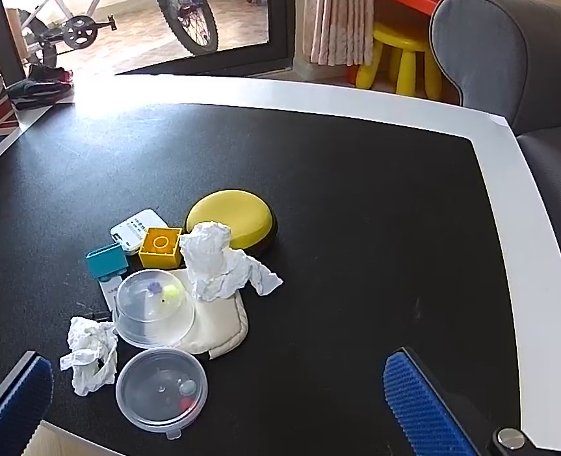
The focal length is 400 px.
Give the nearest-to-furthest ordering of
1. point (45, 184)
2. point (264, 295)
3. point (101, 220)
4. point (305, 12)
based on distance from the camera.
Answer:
1. point (264, 295)
2. point (101, 220)
3. point (45, 184)
4. point (305, 12)

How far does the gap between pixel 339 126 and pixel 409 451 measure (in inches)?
15.07

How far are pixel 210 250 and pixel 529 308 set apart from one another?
283 millimetres

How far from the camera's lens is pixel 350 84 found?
1538 millimetres

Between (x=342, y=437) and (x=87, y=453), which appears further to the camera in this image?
(x=87, y=453)

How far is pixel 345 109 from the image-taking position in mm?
525

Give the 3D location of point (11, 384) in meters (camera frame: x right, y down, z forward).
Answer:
(-0.065, 0.039, 0.077)

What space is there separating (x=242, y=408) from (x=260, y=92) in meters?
0.445

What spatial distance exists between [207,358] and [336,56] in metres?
1.346

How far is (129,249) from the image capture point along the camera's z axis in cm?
33.5

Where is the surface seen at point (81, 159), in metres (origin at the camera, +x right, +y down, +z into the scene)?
(-0.244, -0.088, 0.448)

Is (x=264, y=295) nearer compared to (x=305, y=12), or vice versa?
(x=264, y=295)

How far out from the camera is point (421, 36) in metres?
1.300

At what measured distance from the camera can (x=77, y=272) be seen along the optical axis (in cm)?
32.5

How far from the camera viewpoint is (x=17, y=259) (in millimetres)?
332

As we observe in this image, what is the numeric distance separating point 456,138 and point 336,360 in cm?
35.9

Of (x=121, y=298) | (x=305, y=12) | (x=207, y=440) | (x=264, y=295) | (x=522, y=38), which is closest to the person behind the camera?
(x=207, y=440)

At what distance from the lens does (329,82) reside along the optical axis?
60.83 inches

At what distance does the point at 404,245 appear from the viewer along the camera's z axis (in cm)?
35.4

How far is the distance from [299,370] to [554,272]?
0.279 meters

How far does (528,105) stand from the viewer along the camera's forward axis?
529 mm

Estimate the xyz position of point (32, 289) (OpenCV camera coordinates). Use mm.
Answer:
(-222, 55, 308)
